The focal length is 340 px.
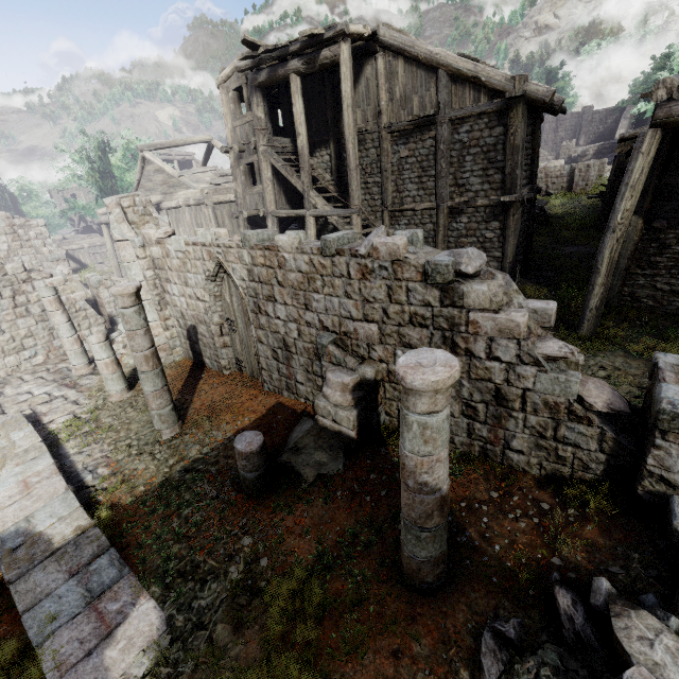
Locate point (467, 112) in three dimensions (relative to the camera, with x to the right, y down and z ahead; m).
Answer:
(4.32, -7.65, 11.47)

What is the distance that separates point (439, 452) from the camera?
344 centimetres

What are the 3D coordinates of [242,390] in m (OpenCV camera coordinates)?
(-2.83, 1.50, 9.90)

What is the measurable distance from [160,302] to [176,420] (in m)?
5.02

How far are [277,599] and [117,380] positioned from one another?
8.82 m

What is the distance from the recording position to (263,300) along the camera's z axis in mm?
8414

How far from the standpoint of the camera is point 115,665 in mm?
4301

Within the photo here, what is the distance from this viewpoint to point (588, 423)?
4902 mm

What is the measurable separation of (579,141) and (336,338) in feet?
196

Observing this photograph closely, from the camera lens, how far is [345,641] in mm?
4012

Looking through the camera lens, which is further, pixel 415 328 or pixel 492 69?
pixel 492 69

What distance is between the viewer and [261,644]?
421 cm

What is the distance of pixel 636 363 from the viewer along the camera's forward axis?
25.8 ft

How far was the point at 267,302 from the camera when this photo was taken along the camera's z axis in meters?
8.34

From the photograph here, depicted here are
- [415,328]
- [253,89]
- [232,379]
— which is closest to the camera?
[415,328]

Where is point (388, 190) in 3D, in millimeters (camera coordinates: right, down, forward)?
(2041, -6167, 14047)

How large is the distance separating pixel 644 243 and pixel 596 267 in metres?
2.42

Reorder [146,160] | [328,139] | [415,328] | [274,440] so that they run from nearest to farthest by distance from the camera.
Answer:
1. [415,328]
2. [274,440]
3. [328,139]
4. [146,160]

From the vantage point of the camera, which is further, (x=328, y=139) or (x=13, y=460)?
(x=328, y=139)

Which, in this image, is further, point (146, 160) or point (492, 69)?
point (146, 160)

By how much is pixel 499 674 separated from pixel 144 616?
4.59 meters

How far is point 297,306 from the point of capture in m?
7.75

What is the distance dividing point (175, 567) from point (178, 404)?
5.16 metres
